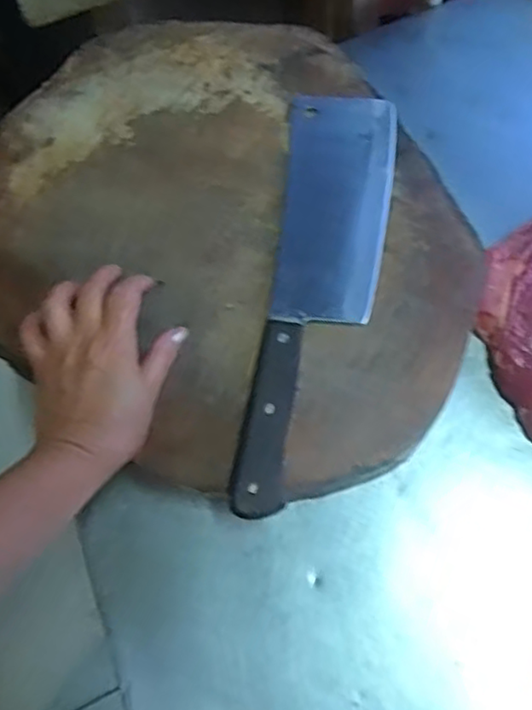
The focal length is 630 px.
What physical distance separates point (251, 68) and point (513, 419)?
40.8 centimetres

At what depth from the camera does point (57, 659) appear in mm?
1233

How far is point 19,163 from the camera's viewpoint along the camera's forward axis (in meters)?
0.579

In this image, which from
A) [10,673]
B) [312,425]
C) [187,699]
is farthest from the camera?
[10,673]

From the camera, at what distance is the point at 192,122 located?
574mm

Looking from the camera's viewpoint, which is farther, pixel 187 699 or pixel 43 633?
pixel 43 633

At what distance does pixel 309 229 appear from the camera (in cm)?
52.4

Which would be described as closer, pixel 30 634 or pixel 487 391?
pixel 487 391

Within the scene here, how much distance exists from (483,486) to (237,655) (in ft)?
0.774

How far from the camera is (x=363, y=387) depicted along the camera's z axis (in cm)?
49.3

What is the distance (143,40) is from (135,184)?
0.166 m

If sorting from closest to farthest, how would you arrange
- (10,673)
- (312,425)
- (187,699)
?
(312,425) < (187,699) < (10,673)

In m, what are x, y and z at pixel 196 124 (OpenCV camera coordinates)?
(-0.063, -0.217, 0.572)

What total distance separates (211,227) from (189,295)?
0.206 feet

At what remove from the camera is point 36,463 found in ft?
1.463

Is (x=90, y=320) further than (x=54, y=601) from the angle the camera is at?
No

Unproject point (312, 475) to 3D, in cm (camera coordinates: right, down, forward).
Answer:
(3.7, 8.2, 47.5)

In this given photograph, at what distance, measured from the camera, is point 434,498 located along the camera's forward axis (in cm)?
55.3

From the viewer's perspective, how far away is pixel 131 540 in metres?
0.567

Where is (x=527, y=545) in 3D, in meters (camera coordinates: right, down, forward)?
(0.220, 0.154, 0.534)

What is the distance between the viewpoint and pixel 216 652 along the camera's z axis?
0.545 metres

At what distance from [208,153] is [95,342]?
20.1 cm

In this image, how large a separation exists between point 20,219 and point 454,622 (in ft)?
1.597
